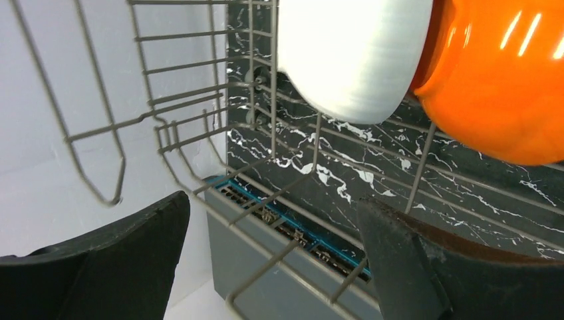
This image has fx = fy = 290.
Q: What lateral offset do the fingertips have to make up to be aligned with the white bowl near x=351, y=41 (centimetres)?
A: right by 4.0cm
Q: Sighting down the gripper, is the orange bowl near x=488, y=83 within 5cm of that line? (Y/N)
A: N
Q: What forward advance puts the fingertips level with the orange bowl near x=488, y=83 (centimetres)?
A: 2.1cm
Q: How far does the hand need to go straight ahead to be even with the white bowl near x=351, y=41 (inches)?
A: 2.2in
